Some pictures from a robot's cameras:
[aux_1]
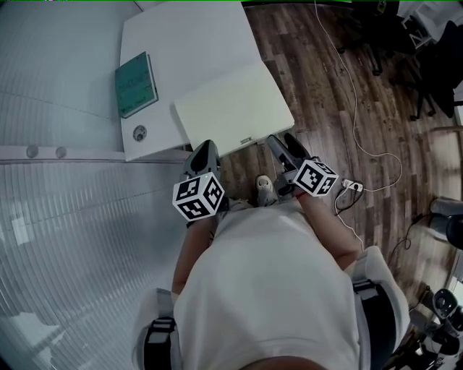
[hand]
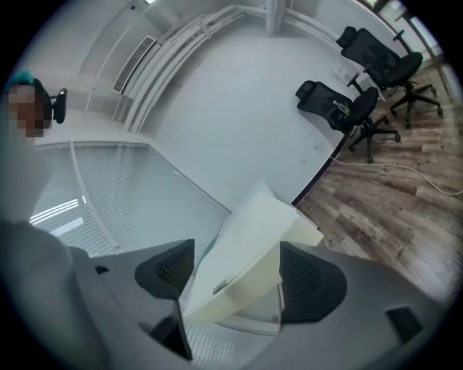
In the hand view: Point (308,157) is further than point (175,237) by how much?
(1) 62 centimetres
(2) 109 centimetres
1
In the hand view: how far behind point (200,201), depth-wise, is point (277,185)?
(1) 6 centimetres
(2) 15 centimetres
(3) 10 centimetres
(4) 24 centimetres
4
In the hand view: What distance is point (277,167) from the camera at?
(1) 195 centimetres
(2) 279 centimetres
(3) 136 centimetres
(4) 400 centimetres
3
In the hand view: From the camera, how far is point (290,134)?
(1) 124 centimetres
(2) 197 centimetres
1
